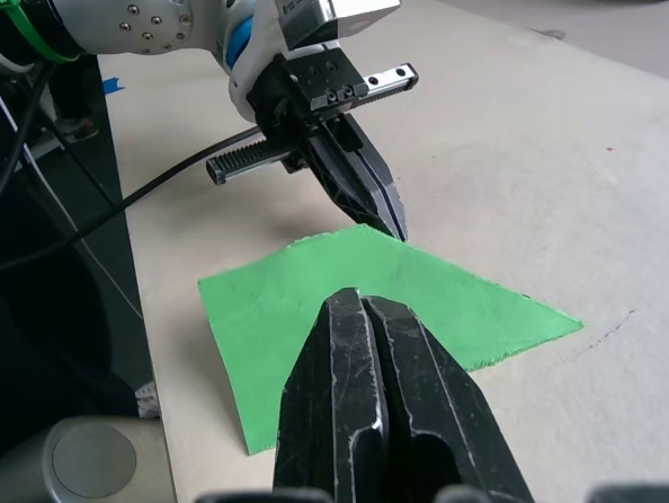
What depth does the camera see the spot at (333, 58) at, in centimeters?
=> 22.1 centimeters
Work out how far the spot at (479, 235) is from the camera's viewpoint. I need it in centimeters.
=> 21.9 centimeters
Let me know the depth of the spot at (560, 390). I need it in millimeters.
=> 155 millimeters
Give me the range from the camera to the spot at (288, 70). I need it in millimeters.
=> 208 millimeters
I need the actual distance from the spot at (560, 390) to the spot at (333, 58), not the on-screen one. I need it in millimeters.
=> 179 millimeters
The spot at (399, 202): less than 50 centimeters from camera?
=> yes
